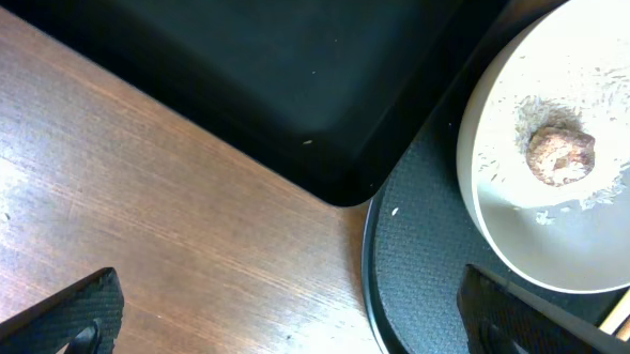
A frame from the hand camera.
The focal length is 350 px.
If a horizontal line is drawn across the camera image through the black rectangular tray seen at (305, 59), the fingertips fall below it.
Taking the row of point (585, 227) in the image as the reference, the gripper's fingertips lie below it.
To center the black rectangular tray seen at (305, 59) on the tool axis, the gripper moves 0.8 centimeters right and 3.2 centimeters up.
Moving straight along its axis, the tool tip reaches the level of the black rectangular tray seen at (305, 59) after 17.0 centimeters.
